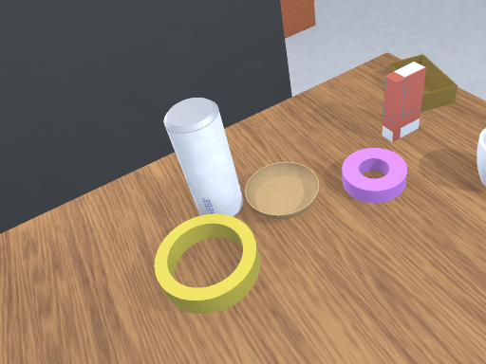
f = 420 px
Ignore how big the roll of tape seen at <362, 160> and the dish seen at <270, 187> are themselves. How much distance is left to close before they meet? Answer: 1.1 inches
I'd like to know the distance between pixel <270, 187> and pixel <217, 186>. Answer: 3.3 inches
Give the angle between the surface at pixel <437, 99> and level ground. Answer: 90°
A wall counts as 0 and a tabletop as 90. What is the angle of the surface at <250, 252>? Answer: 89°
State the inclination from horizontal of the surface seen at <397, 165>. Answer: 0°
